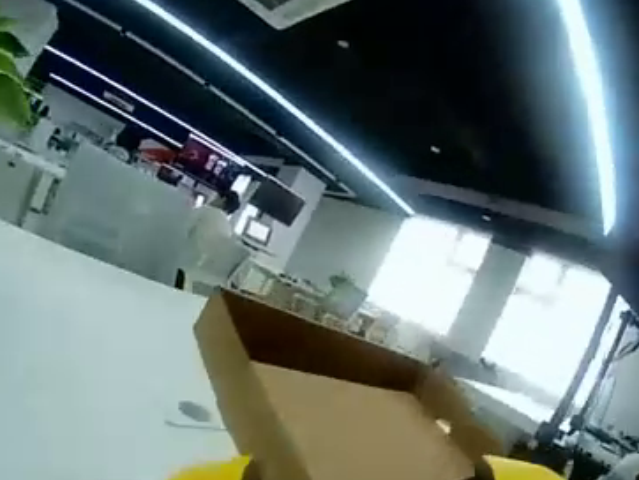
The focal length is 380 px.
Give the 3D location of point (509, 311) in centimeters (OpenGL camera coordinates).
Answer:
(239.6, -85.2, -419.6)

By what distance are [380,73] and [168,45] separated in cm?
280.2

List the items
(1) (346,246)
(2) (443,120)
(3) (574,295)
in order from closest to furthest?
(2) (443,120) < (3) (574,295) < (1) (346,246)

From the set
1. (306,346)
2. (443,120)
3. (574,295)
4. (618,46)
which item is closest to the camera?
(306,346)

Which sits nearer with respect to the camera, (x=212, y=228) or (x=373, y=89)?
(x=212, y=228)

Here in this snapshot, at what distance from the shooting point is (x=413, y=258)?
5364 millimetres

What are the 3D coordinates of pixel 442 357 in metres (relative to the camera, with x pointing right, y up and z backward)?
(1.554, -1.471, -4.356)

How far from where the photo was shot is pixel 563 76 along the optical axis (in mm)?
1903

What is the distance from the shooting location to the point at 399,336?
4.625 meters

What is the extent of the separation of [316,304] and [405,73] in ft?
7.570

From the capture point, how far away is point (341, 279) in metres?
3.832

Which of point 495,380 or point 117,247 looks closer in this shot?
point 117,247

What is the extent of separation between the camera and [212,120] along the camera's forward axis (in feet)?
19.070

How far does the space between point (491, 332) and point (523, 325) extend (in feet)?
1.393

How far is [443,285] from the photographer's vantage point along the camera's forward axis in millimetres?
4887

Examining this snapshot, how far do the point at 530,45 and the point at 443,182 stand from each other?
9.330 feet

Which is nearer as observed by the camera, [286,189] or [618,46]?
[618,46]

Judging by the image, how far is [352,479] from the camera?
20.1 cm

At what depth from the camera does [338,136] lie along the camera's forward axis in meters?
4.755

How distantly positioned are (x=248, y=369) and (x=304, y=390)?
0.087 metres

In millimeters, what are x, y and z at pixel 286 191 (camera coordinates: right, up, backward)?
(-340, 506, -3825)

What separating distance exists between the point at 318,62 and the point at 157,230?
276.8 cm

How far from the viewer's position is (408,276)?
17.288 ft
